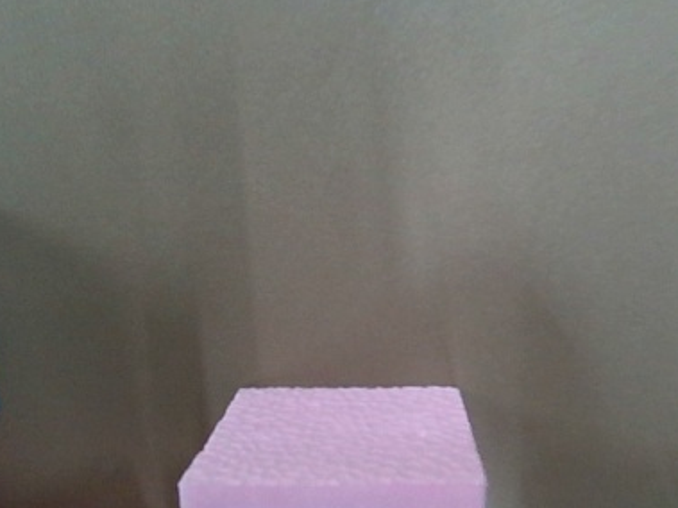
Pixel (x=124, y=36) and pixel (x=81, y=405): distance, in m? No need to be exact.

around 0.10 m

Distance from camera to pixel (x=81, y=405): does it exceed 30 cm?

no

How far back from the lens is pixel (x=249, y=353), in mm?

around 187 mm

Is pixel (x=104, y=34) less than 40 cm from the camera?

yes

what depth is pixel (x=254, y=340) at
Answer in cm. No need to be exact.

around 19 cm

